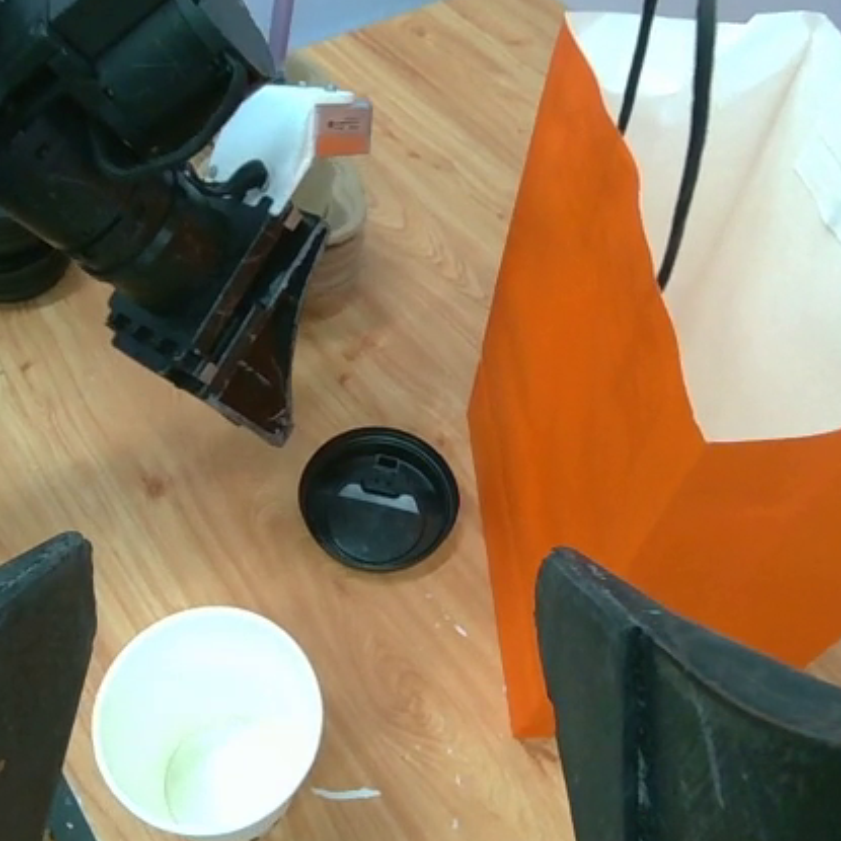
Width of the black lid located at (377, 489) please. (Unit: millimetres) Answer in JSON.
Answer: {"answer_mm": 90}
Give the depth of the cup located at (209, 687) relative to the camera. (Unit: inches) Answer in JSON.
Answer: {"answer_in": 16.0}
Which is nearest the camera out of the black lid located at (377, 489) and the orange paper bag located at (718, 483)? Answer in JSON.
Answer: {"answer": "orange paper bag"}
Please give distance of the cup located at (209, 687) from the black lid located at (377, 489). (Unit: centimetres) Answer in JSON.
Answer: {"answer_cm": 16.4}
